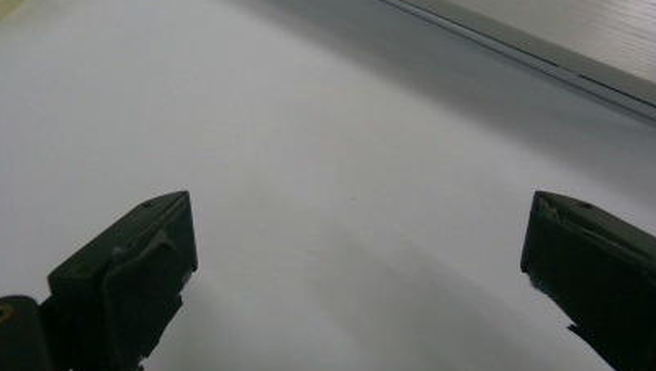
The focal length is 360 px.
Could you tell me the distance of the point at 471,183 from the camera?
0.484 ft

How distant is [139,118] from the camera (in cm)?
18.4

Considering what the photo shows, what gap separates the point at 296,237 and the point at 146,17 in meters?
0.18

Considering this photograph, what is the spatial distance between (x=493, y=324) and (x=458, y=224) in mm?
37

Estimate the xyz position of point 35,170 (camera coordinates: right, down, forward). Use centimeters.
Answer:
(-14.4, -0.7, 17.3)

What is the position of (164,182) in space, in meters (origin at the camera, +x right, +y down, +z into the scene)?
(-0.075, -0.002, 0.163)

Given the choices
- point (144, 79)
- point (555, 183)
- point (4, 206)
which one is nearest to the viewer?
point (555, 183)

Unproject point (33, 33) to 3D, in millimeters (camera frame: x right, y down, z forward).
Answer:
(-190, -98, 227)

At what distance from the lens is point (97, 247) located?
2.52 inches

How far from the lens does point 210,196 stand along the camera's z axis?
0.514ft

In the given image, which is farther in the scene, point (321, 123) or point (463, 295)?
point (321, 123)

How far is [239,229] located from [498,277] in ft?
0.33

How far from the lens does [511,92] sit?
0.550ft

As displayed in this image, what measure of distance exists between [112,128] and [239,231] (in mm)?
96

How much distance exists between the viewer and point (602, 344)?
0.229 ft

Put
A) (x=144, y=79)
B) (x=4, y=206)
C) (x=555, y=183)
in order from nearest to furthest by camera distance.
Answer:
(x=555, y=183), (x=4, y=206), (x=144, y=79)

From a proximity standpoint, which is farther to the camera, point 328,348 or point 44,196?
point 44,196

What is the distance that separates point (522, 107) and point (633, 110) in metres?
0.04

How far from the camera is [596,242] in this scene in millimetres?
69

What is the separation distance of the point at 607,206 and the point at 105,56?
0.873 feet

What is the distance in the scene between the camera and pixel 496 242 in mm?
135

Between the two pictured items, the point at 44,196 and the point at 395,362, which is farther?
the point at 44,196

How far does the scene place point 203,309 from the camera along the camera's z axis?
0.438 ft
